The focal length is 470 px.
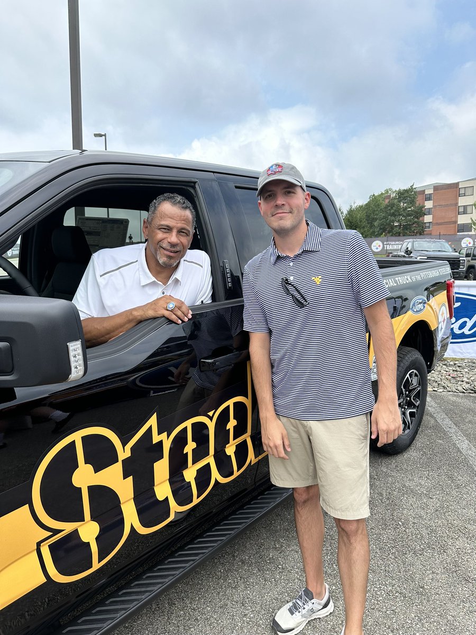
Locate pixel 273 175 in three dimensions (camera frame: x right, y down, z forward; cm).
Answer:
(15, -58, 190)

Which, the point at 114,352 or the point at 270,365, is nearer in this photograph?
the point at 114,352

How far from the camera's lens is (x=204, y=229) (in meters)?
2.18

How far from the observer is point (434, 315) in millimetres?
3643

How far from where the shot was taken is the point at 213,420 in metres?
1.92

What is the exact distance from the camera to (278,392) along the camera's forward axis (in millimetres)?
1962

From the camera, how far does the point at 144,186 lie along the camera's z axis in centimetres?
192

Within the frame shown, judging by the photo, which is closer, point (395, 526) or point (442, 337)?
point (395, 526)

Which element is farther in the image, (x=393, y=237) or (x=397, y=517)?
(x=393, y=237)

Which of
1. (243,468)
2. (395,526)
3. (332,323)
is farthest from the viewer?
(395,526)

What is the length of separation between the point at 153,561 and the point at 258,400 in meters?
0.74

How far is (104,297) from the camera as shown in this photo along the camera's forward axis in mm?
2006

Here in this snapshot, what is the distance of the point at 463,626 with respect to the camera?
80.0 inches

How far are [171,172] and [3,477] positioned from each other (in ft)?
4.39

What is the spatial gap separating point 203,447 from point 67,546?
24.3 inches

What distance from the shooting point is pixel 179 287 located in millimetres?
2090

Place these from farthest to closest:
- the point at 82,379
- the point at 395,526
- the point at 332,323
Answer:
the point at 395,526 > the point at 332,323 > the point at 82,379

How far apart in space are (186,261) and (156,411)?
0.78 m

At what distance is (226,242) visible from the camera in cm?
221

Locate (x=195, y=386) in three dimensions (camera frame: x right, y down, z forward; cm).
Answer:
(-17, 27, 182)

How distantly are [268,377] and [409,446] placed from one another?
2.32 meters

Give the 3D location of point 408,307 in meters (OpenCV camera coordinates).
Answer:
(1.17, -0.07, 3.22)

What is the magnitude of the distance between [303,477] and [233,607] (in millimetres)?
719
